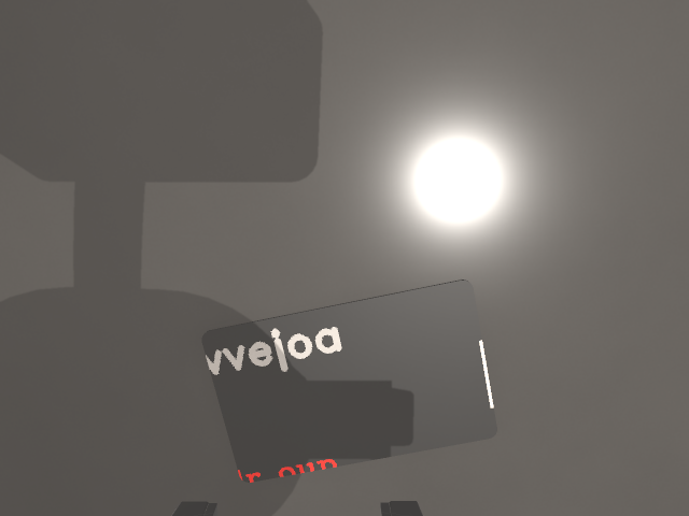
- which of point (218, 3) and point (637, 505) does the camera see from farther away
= point (637, 505)
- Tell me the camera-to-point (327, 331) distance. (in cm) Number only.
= 16.5
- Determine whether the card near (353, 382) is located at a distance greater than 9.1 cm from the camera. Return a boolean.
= True
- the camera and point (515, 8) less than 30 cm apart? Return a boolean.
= True
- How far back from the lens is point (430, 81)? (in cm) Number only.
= 15.1
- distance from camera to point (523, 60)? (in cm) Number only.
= 14.9
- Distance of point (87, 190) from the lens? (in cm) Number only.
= 15.8
